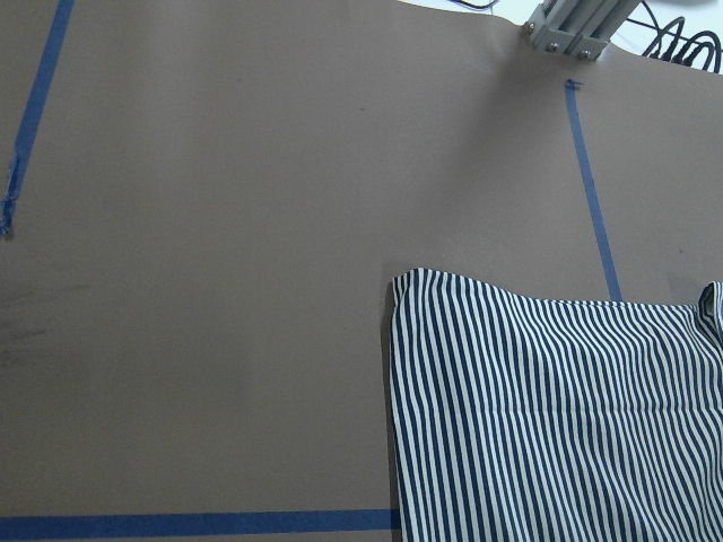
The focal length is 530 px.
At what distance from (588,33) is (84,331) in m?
0.450

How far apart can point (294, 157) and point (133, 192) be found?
105 millimetres

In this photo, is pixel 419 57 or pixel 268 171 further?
pixel 419 57

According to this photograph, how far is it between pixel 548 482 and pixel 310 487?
14.2 centimetres

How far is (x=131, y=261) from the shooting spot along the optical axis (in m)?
0.302

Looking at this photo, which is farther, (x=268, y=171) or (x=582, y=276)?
(x=582, y=276)

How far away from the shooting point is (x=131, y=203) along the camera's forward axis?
31.6 cm

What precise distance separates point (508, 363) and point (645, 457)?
0.106 metres

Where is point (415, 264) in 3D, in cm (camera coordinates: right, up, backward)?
(3.5, 0.6, -34.9)

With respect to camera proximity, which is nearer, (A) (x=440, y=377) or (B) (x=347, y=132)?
(A) (x=440, y=377)

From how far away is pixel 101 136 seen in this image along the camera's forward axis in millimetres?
328

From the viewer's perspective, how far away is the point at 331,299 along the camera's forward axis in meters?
0.324

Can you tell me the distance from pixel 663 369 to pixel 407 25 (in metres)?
0.331

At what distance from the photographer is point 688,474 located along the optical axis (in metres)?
0.336

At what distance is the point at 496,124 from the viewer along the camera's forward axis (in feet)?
1.371

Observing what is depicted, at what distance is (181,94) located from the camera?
0.355 meters

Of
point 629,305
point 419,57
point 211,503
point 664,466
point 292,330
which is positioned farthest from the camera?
point 419,57

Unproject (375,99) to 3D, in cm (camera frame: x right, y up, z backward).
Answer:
(1.0, 13.2, -39.7)

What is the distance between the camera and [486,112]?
1.378 feet

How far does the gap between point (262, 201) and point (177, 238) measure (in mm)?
58

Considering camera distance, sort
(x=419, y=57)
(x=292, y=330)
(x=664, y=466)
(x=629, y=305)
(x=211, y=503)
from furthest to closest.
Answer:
(x=419, y=57) > (x=629, y=305) > (x=664, y=466) > (x=292, y=330) > (x=211, y=503)

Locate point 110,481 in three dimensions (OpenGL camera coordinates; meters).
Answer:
(-0.123, -0.102, -0.257)

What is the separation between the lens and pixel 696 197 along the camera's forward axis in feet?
1.450
